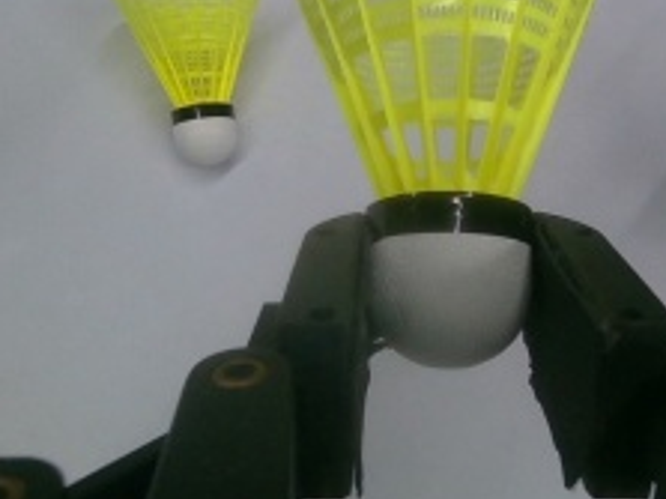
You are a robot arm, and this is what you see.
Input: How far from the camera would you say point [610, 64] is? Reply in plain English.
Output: The photo places point [610, 64] at a depth of 0.37m.
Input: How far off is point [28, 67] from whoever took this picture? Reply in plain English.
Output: The z-distance from the camera to point [28, 67] is 0.29m.
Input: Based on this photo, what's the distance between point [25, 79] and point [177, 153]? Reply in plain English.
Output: Measured point to point, point [25, 79] and point [177, 153] are 0.07m apart.
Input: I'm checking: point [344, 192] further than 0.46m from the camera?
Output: No
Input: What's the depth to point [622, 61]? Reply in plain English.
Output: The z-distance from the camera to point [622, 61] is 0.37m.
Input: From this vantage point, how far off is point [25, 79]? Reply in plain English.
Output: Looking through the camera, point [25, 79] is about 0.28m away.
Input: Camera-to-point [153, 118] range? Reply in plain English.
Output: Point [153, 118] lies at roughly 0.29m from the camera.
